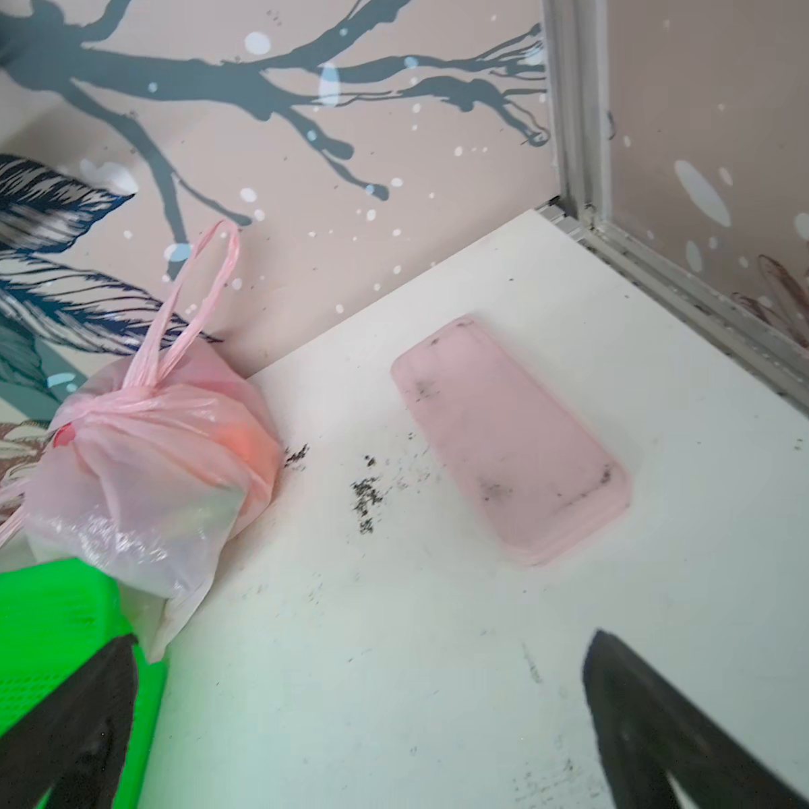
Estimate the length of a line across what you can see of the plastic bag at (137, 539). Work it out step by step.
Actual span: about 16.1 cm
Endpoints: (46, 451), (201, 600)
Span in the image = sqrt((201 - 46)^2 + (600 - 451)^2) = 215 px
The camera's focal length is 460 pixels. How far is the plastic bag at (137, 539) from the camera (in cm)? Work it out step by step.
Distance from the camera = focal length * actual span / span in the image = 460 * 16.1 / 215 = 34.4 cm
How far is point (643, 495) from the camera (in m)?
0.29
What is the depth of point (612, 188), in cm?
47.7
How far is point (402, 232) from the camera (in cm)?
49.8
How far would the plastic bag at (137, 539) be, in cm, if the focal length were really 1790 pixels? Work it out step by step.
Distance from the camera = focal length * actual span / span in the image = 1790 * 16.1 / 215 = 134.0 cm
